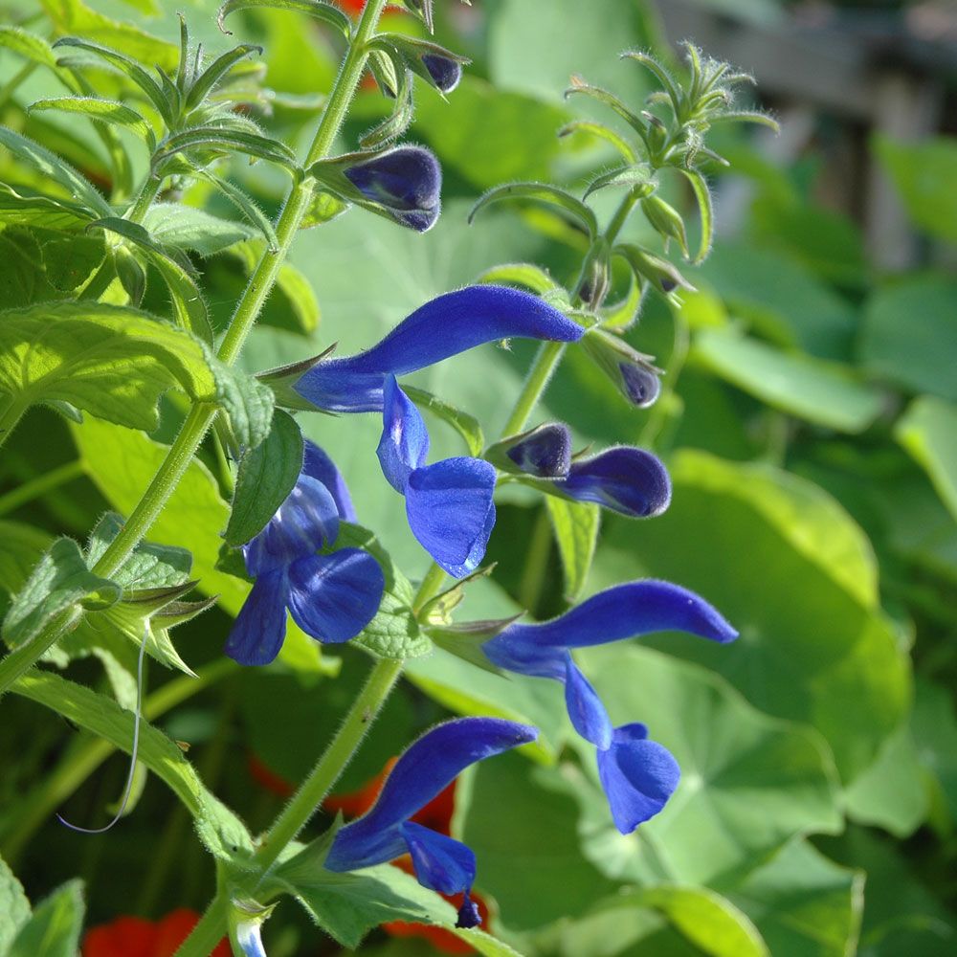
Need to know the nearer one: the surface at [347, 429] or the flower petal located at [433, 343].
the flower petal located at [433, 343]

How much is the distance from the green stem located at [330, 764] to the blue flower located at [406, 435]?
~6.6 cm

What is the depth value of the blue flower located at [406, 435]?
~28.1 cm

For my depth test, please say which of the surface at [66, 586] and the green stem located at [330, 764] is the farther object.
the green stem located at [330, 764]

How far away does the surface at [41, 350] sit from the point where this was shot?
~27.9 cm

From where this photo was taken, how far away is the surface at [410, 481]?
~27.5 cm

